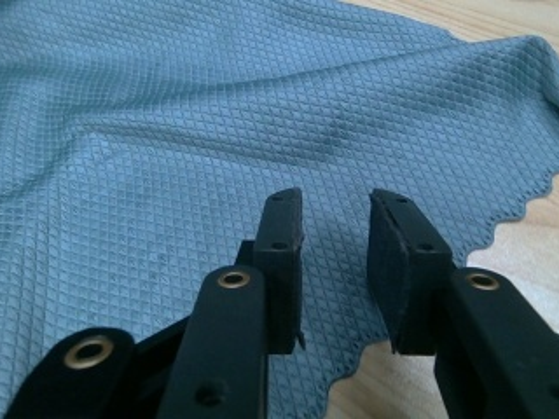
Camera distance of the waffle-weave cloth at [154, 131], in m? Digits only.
0.138

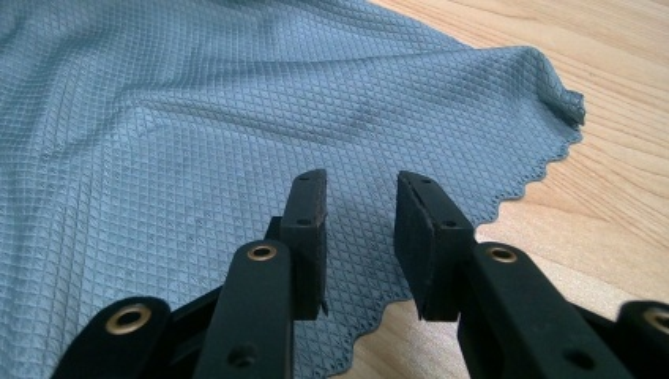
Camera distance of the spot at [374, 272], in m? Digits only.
0.104

